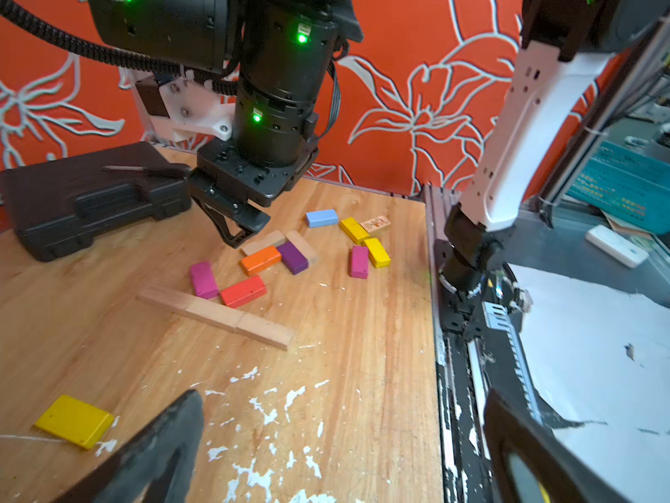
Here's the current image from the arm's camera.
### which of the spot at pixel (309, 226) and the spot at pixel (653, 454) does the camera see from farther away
The spot at pixel (309, 226)

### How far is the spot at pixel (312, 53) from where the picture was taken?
7.1 in

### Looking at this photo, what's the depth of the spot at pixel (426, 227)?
23.8 in

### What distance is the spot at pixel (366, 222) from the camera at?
22.4 in

